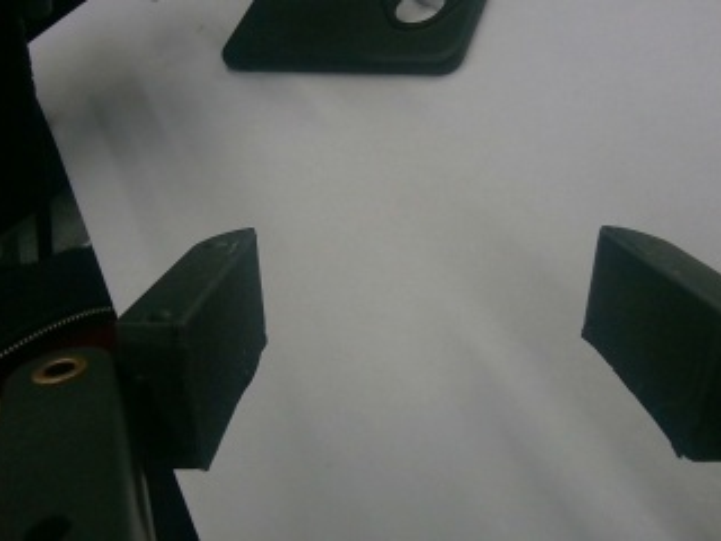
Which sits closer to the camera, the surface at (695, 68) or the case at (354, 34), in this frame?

surface at (695, 68)

